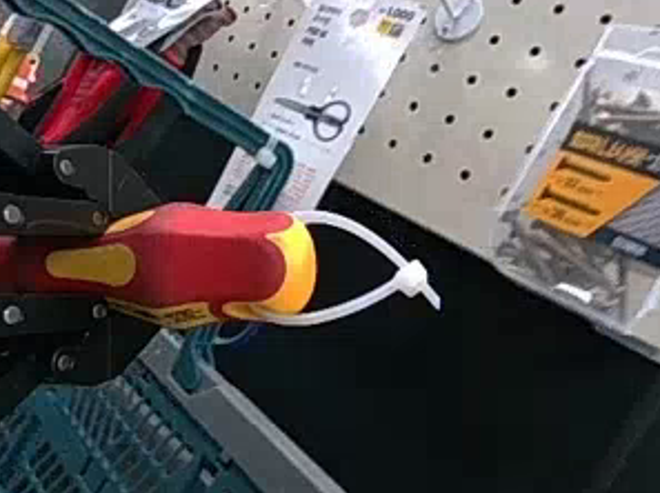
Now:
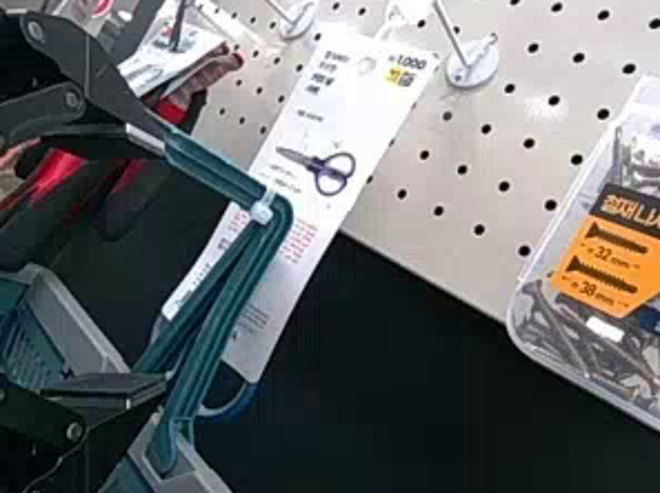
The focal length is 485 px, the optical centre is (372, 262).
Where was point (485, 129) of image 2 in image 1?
[470, 80]
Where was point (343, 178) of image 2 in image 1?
[339, 125]
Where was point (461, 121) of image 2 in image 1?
[448, 72]
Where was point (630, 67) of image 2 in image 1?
[606, 18]
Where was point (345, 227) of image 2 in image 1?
[341, 175]
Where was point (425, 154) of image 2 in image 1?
[414, 105]
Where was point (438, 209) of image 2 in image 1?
[427, 157]
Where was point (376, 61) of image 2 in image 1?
[368, 13]
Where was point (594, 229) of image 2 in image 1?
[564, 162]
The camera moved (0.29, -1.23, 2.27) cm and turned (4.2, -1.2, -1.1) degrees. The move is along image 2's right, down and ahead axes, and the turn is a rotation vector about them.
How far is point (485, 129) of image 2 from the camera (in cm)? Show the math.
In image 1: (470, 80)
Lens distortion: small
Without the rotation = (470, 80) rotated by (-4.2, 1.2, 1.1) degrees = (481, 121)
Disparity in y = 121 - 129 = -8 px, too small to triangulate
Depth ~ 29.8 cm
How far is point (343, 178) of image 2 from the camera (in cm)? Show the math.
In image 1: (339, 125)
Lens distortion: small
Without the rotation = (339, 125) rotated by (-4.2, 1.2, 1.1) degrees = (352, 162)
Disparity in y = 162 - 178 = -16 px
Pixels from centre = 162 - 262 = -100 px
Depth = (focal length * move down - pixels from centre * move ahead) / disparity = (485 * (-1.23) - (-100) * 2.27) / (-16) = (-596.55 - (-227)) / (-16) = -369.55 / (-16) = 23.1 cm
